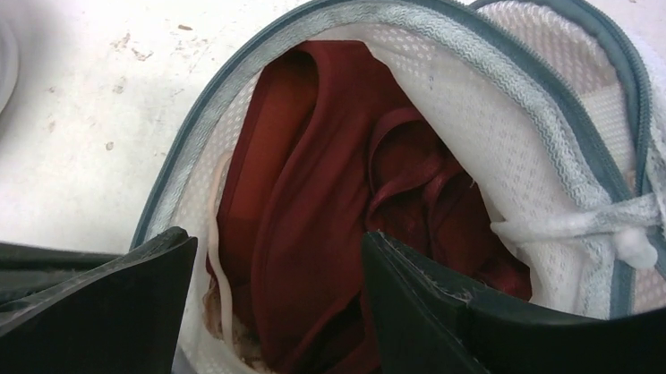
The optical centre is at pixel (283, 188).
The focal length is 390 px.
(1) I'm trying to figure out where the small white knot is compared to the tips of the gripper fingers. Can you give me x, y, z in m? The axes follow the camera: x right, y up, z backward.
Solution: (0.097, 0.001, 0.047)
